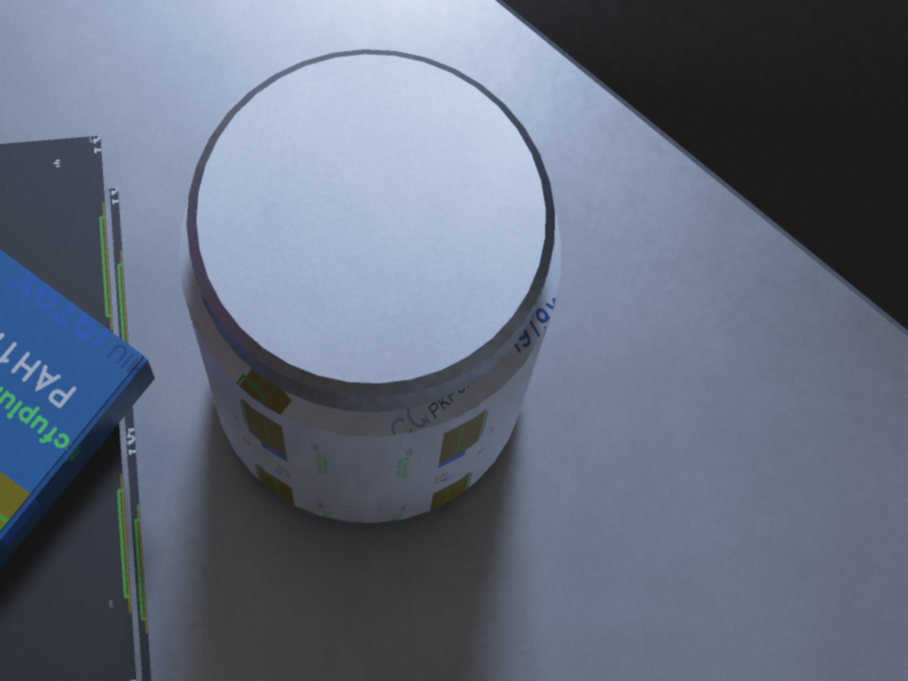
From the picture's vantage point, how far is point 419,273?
0.35m

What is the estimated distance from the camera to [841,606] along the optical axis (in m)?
0.45

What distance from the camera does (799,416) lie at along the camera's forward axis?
18.01 inches

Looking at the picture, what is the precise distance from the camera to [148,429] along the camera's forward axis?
449 mm

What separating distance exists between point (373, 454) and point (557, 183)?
4.80 inches

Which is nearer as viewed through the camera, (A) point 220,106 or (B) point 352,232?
(B) point 352,232

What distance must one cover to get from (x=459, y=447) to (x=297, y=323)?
0.06 meters

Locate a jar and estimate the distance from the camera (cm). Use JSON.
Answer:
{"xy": [370, 280], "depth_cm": 34.6}

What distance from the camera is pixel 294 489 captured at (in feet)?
1.38

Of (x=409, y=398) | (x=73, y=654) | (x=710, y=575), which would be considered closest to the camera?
(x=409, y=398)

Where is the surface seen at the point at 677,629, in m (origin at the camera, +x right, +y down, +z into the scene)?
(0.051, 0.066, 0.442)

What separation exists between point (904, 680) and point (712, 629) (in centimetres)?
4.5

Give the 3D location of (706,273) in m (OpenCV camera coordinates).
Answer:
(0.060, -0.016, 0.466)

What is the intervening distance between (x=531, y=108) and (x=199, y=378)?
0.10 m

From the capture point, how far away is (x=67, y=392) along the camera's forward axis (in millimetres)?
399

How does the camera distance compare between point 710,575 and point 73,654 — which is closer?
point 73,654

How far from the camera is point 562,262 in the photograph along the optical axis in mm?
465

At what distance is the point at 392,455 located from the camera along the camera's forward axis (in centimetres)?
37.5
